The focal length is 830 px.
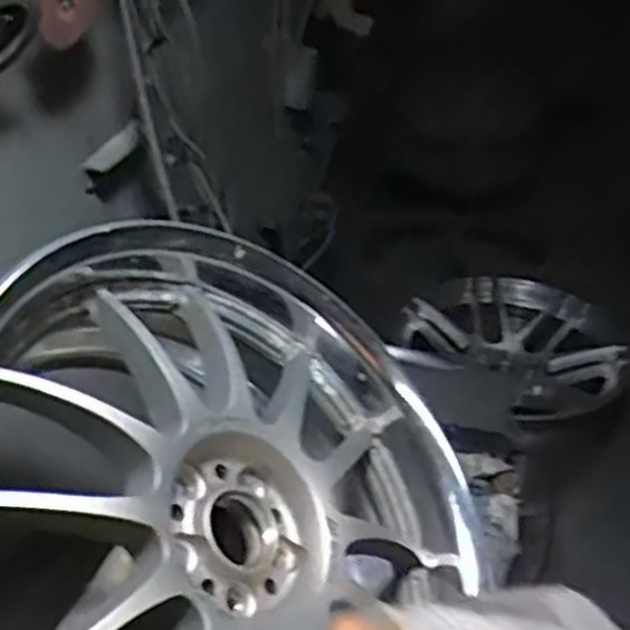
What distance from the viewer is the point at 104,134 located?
0.936 meters

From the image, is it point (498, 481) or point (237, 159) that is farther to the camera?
point (237, 159)

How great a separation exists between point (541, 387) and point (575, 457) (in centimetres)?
15.5

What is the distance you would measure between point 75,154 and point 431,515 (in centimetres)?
54.3

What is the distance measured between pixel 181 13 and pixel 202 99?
15.6 cm

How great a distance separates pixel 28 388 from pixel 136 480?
0.322 ft

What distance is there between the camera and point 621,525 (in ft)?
5.235

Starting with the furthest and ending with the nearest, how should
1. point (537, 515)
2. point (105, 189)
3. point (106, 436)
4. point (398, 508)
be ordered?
point (537, 515) → point (105, 189) → point (398, 508) → point (106, 436)

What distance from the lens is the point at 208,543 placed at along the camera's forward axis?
22.82 inches

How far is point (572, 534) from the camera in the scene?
5.236 feet

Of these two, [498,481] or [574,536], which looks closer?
[498,481]

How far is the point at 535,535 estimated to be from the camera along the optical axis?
160.0 cm

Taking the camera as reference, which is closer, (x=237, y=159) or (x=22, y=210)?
(x=22, y=210)

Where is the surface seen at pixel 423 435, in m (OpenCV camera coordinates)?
(0.097, 0.108, 0.745)

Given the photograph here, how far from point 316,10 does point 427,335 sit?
68.0 centimetres

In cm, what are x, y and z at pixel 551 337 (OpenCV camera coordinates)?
(46.6, 4.8, 168.6)

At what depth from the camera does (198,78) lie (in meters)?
1.034

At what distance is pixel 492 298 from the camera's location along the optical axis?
180.4 centimetres

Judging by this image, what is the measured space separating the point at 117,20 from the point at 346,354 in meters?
0.427

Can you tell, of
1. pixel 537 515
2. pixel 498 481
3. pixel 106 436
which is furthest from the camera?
pixel 537 515

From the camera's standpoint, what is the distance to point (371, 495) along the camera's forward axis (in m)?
0.765

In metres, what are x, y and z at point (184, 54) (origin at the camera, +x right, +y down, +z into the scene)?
(-0.152, -0.301, 0.975)

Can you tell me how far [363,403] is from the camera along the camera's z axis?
0.785 meters
